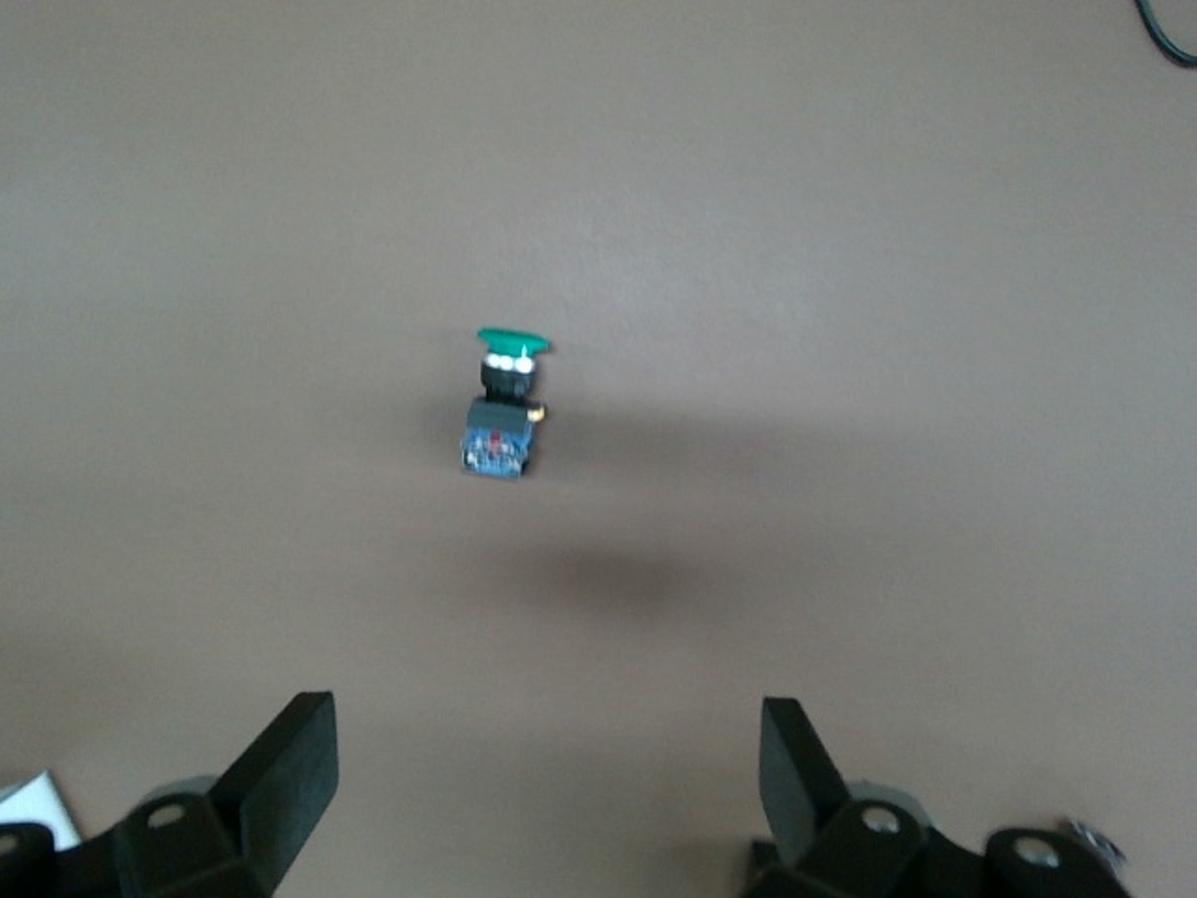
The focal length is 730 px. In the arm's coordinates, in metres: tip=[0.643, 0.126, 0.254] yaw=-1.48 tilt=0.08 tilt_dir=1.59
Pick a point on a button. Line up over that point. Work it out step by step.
Button: pixel (507, 405)
Spot straight below the gripper: (614, 506)
Error right in the picture ≈ -0.057 m
Error up in the picture ≈ 0.059 m
Picture right, in the arm's axes = (cos(yaw), sin(yaw)) = (cos(-1.48), sin(-1.48)) = (0.091, -0.996)
Picture up, in the arm's axes = (-sin(yaw), cos(yaw)) = (0.996, 0.091)
Move = error right × picture right + error up × picture up = -0.057 × (0.091, -0.996) + 0.059 × (0.996, 0.091) = (0.054, 0.062) m
New position = tip + move = (0.643, 0.126) + (0.054, 0.062) = (0.697, 0.188) m
Length of the move = √(0.054² + 0.062²) = 0.082 m
Already lined up (within 0.02 m)? 0.082 ≥ 0.02, so no
